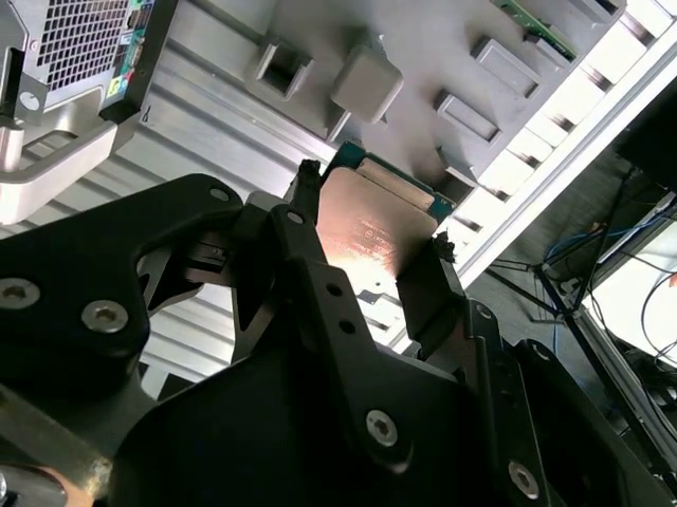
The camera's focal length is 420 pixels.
foreground pick, the spot at pixel (640, 361) vs the spot at pixel (161, 177) = spot at pixel (161, 177)
the spot at pixel (246, 344) distance from lens (centimetres) = 9.8
estimated depth of the spot at pixel (538, 108) (centimetres) = 34.4
viewer distance to the spot at pixel (298, 303) (centimetres) = 8.2
far object the spot at pixel (92, 17) vs the spot at pixel (658, 137) = spot at pixel (658, 137)
